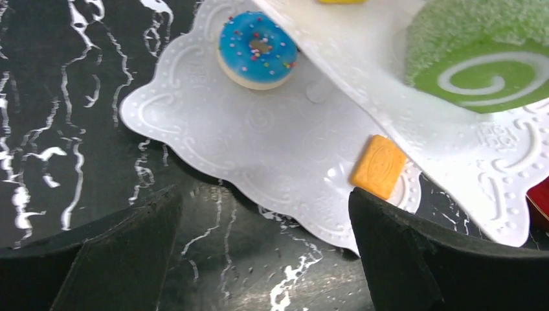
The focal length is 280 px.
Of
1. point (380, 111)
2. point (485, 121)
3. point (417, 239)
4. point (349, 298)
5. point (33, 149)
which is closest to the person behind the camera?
point (417, 239)

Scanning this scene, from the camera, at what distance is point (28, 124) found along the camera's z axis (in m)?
0.200

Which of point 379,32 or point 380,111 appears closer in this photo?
point 380,111

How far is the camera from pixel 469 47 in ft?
0.339

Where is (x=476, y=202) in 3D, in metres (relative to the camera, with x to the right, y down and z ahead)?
(0.079, 0.017, 0.106)

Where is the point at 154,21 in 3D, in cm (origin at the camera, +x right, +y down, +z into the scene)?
(-10.0, -11.9, 24.2)

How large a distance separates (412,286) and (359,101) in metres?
0.064

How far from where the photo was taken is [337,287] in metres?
0.233

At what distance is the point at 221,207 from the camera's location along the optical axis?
0.223m

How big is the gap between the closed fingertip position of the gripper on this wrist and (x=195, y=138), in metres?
0.094

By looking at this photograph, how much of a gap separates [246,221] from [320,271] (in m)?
0.075

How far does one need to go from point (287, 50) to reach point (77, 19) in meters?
0.173

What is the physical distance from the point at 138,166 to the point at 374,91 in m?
0.178

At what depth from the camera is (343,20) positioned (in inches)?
4.96

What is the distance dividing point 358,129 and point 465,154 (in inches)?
6.09

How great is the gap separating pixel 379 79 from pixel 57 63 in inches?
9.24

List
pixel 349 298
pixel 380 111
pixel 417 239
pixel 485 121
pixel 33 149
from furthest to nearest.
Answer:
1. pixel 349 298
2. pixel 33 149
3. pixel 485 121
4. pixel 380 111
5. pixel 417 239

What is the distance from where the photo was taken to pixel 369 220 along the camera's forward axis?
119mm

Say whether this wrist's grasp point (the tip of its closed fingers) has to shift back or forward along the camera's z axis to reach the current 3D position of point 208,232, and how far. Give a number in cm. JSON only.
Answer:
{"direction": "forward", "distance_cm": 6.7}

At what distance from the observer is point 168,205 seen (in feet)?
0.421

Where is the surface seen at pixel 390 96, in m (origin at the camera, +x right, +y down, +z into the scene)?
(0.050, -0.025, 0.115)

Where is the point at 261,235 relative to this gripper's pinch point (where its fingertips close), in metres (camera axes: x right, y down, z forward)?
(-0.004, 0.045, 0.076)

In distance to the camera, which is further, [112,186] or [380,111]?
[112,186]

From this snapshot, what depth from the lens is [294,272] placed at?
22.6 centimetres

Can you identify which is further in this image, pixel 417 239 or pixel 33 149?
pixel 33 149

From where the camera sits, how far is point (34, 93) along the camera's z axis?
0.673 feet

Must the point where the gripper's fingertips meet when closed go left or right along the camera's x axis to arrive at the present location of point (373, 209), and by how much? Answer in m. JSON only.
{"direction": "right", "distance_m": 0.046}
